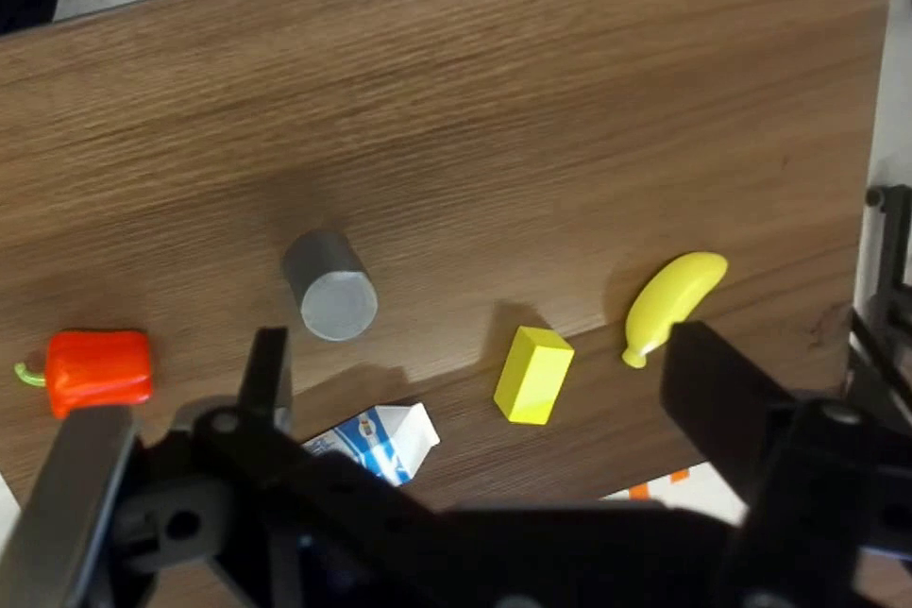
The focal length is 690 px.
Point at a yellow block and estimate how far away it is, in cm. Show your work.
Position in the image: (539, 354)
Endpoints: (516, 422), (549, 329)
Size in the image = sqrt((549 - 516)^2 + (422 - 329)^2) = 99 px
Physical size ≈ 7.3 cm
Depth = focal length * physical size / size in the image = 690 * 7.3 / 99 = 50.9 cm
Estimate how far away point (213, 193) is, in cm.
41.4
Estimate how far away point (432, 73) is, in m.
0.41
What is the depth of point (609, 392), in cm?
54.4
